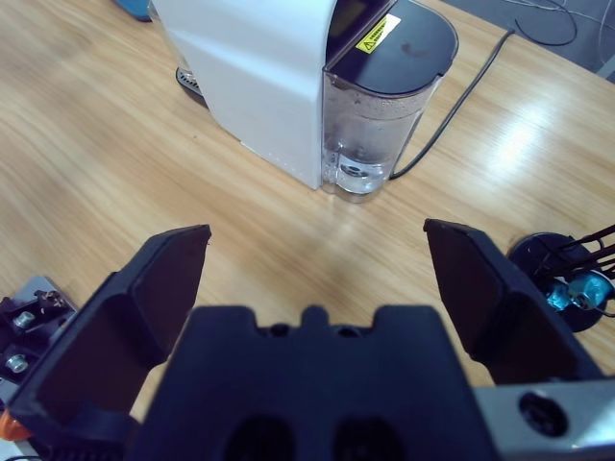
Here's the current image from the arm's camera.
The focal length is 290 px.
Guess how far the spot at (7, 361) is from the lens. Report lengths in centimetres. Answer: approx. 24.8 cm
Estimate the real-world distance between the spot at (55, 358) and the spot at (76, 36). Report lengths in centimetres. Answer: approx. 64.3 cm
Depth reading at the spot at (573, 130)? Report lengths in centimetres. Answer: approx. 38.3 cm
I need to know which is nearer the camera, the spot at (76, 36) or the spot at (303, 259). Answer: the spot at (303, 259)
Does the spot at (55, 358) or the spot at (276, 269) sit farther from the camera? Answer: the spot at (276, 269)
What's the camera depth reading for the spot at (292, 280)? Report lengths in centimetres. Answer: approx. 31.8 cm
